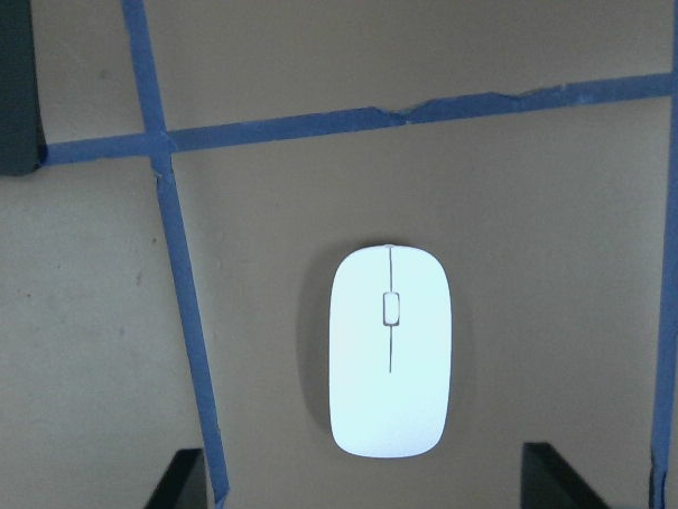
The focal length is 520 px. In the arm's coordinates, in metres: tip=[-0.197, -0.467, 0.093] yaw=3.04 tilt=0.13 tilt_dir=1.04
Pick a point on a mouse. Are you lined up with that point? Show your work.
Mouse: at (390, 302)
Spot straight below the gripper: (357, 356)
Gap right in the image ≈ 0.015 m
Gap up in the image ≈ 0.026 m
Image right, in the arm's axes = (cos(yaw), sin(yaw)) = (cos(3.04), sin(3.04)) = (-0.995, 0.101)
Image up, in the arm's axes = (-sin(yaw), cos(yaw)) = (-0.101, -0.995)
Move = gap right × image right + gap up × image up = 0.015 × (-0.995, 0.101) + 0.026 × (-0.101, -0.995) = (-0.018, -0.024) m
Goal = tip + move = (-0.197, -0.467) + (-0.018, -0.024) = (-0.215, -0.491) m
Length of the move = √((-0.018)² + (-0.024)²) = 0.030 m
Lined up (within 0.02 m)? 0.030 ≥ 0.02, so no
